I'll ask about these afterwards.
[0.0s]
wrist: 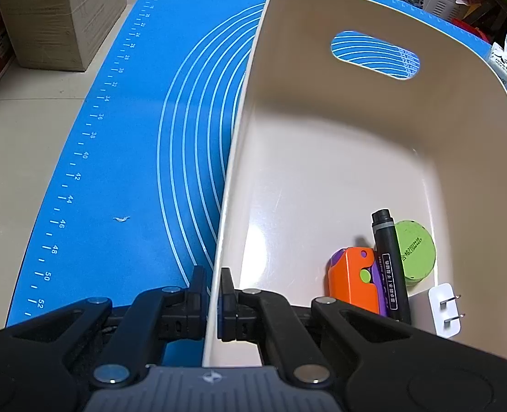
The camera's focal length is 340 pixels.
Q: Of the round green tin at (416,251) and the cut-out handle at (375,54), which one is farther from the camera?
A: the cut-out handle
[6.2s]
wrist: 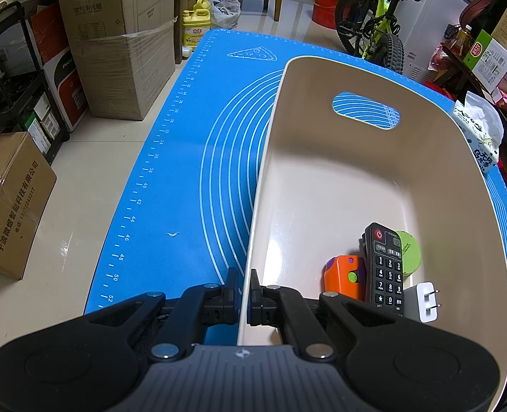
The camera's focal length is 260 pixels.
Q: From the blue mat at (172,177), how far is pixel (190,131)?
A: 71 mm
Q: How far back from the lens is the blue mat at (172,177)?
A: 265 mm
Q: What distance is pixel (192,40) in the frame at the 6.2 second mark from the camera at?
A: 1155 mm
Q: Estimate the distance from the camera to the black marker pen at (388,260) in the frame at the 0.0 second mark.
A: 216 mm
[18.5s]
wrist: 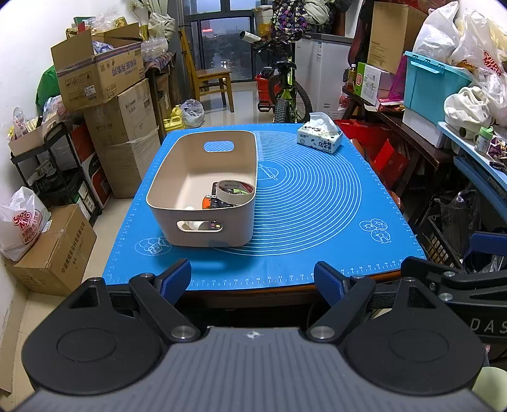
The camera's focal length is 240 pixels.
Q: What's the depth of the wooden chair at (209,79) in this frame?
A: 2019 mm
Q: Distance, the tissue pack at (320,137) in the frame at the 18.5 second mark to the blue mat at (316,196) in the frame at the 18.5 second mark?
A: 250 mm
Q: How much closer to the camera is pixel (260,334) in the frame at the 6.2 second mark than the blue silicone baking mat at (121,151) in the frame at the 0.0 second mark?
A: 54 mm
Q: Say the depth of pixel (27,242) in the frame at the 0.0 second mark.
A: 632 mm
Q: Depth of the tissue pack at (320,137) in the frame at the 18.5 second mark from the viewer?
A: 718 mm
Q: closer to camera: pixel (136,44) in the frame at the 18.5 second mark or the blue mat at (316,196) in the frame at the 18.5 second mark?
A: the blue mat at (316,196) in the frame at the 18.5 second mark
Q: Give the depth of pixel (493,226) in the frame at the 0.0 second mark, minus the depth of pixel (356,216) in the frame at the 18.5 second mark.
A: -304 mm
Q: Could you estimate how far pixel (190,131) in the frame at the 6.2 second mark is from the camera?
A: 302 mm
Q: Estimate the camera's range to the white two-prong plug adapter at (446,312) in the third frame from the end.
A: 192 mm
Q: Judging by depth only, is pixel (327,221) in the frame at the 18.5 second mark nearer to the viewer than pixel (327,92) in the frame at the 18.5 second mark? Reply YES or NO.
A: YES
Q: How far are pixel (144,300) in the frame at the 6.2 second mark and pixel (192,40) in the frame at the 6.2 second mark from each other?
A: 1429 mm
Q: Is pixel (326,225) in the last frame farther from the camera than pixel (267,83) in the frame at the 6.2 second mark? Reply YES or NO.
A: YES
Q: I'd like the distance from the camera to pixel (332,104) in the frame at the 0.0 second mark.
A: 294 mm
